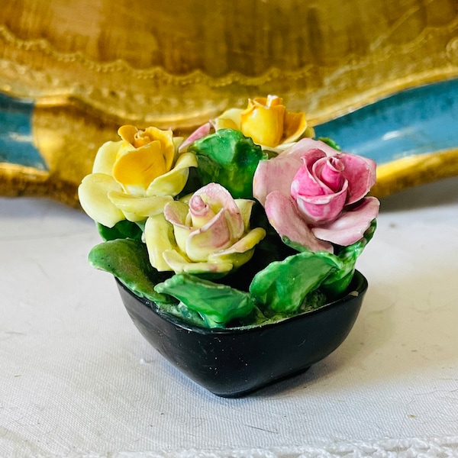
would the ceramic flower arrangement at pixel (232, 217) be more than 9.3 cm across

No.

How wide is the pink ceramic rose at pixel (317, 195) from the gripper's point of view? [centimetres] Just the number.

3.1

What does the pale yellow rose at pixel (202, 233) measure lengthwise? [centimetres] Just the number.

2.7

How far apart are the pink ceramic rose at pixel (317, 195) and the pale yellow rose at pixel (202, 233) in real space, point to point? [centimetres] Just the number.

2.9

